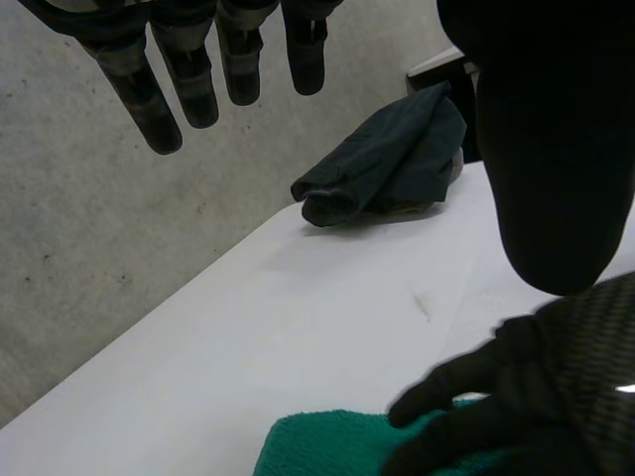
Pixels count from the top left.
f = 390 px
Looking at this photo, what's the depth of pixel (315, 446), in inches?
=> Maybe 9.3 in.
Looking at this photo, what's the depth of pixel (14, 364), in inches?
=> Maybe 21.1 in.
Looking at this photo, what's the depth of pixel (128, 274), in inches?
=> Maybe 26.3 in.
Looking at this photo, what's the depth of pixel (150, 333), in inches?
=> Maybe 23.4 in.
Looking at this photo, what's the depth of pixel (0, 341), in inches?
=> Maybe 20.7 in.
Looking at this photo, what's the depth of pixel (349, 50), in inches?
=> Maybe 51.3 in.
